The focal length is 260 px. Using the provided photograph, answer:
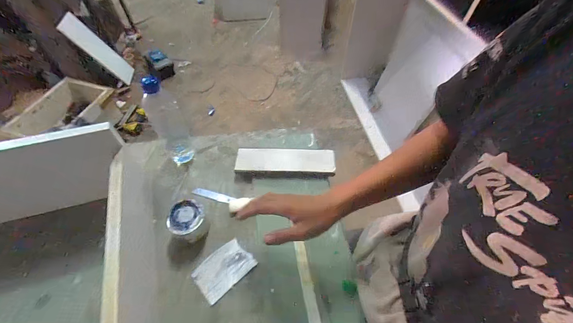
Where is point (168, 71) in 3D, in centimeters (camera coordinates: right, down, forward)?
(-99.2, -75.3, 218.0)

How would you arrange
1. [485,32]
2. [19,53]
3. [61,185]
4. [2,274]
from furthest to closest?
1. [19,53]
2. [485,32]
3. [61,185]
4. [2,274]

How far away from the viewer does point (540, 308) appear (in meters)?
0.193

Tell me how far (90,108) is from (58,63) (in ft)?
2.075

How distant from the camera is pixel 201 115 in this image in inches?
75.58

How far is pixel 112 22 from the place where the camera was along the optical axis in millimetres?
2206

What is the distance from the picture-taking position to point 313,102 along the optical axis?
6.352 feet

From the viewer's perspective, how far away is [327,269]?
20.15 inches

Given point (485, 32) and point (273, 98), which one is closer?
point (485, 32)

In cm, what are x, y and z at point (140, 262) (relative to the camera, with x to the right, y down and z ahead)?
(-28.4, 19.7, 50.6)

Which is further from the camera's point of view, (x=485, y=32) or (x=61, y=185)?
(x=485, y=32)

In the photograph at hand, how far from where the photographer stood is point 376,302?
393 mm

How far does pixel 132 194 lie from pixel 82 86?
162.2cm

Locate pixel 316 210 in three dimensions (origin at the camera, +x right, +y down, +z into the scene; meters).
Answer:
(0.047, 0.076, 0.406)

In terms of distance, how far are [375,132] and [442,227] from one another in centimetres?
177.7

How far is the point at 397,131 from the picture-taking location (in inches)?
77.14

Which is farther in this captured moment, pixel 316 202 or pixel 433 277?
pixel 316 202

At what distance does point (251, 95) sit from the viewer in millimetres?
2055

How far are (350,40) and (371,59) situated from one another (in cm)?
28.1

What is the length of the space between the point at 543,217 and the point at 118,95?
2276 mm

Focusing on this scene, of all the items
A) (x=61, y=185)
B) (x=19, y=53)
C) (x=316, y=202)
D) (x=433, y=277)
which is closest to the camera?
(x=433, y=277)

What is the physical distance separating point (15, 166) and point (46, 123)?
149.6cm

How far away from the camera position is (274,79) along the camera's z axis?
2.122 metres
